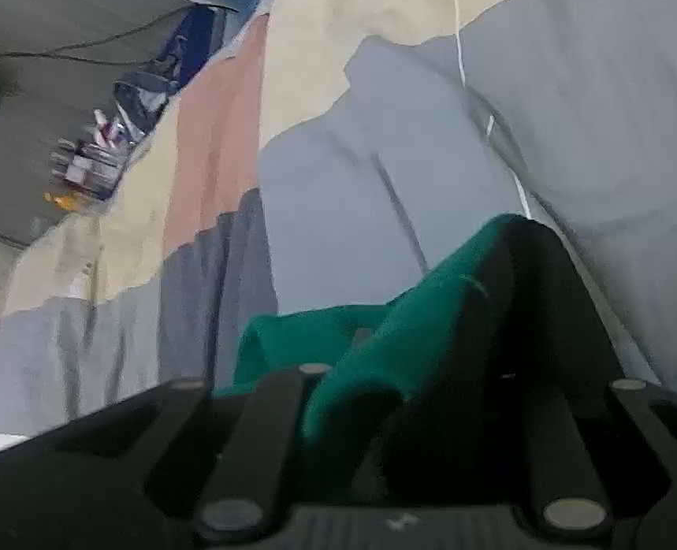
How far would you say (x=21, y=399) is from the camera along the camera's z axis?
64.2 cm

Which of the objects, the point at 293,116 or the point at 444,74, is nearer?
the point at 444,74

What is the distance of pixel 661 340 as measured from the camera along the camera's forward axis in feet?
0.45

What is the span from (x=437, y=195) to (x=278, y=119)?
0.17 meters

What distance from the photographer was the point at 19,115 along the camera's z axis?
50.68 inches

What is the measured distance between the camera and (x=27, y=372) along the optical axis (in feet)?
2.14

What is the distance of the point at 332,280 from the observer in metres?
0.30

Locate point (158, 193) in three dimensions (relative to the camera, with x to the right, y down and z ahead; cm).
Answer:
(-19.0, -8.2, 59.2)

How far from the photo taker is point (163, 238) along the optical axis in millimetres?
527

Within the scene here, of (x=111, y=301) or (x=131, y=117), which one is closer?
(x=111, y=301)

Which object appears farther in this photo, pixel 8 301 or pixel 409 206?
pixel 8 301

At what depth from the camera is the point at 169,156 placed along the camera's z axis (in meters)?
0.59

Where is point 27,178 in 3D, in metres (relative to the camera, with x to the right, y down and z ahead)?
(-0.753, -0.211, 1.254)

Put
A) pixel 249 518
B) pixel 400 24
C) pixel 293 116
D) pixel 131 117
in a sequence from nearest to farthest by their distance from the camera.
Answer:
pixel 249 518 → pixel 400 24 → pixel 293 116 → pixel 131 117

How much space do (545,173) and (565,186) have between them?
0.01 metres

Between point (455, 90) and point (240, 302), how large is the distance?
0.21 meters

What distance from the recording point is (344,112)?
12.01 inches

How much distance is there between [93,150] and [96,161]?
0.05 metres

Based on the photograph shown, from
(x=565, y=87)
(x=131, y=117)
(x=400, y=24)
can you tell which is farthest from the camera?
(x=131, y=117)

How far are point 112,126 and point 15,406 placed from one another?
0.84 m

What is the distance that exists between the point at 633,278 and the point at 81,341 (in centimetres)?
60.0

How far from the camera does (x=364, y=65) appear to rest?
28.4 centimetres

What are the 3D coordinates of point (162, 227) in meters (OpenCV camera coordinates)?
(-0.172, -0.044, 0.552)
